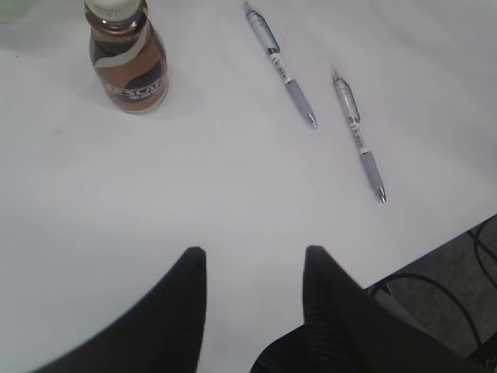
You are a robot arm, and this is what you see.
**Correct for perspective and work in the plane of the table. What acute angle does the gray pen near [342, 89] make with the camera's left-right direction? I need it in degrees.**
70

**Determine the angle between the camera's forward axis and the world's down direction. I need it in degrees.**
12

